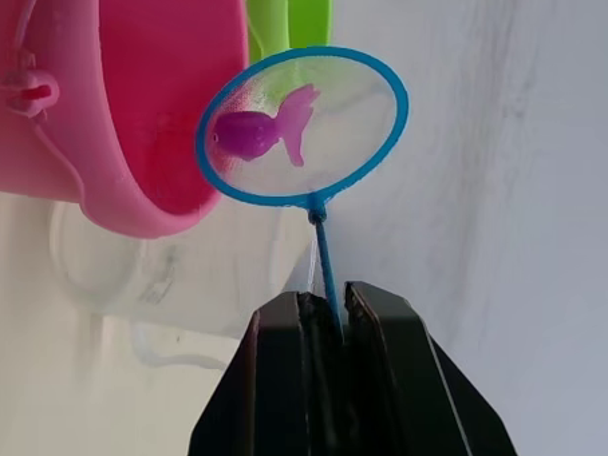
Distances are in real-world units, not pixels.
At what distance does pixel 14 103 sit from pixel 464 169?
676 mm

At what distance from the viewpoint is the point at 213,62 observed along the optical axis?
0.680 ft

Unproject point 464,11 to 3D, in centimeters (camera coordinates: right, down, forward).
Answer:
(19.6, -26.6, 66.3)

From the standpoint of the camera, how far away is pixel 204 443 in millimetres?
61

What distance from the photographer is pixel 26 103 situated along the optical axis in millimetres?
122

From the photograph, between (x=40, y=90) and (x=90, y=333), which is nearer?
(x=40, y=90)

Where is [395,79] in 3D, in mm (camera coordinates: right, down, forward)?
(32, -52, 190)

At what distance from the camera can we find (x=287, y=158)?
17.1cm

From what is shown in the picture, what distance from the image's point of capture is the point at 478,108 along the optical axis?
701 millimetres

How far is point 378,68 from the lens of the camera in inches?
7.57

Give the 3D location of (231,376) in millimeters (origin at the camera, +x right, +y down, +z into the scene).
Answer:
(-10, 19, 67)

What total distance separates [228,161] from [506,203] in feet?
2.119

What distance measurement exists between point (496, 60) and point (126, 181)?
0.642m

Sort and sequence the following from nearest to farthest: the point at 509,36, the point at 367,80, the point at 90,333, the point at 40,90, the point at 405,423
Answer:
1. the point at 405,423
2. the point at 40,90
3. the point at 367,80
4. the point at 90,333
5. the point at 509,36

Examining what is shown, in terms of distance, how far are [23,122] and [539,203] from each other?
0.710 m

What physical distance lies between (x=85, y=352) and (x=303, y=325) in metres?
0.239

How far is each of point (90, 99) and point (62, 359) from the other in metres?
0.181

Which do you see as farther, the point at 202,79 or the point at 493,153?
the point at 493,153

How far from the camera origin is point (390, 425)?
59 millimetres

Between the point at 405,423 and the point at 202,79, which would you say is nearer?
the point at 405,423

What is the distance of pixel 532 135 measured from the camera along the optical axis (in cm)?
69.9

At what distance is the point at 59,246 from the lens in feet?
0.813

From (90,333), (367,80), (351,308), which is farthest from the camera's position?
(90,333)
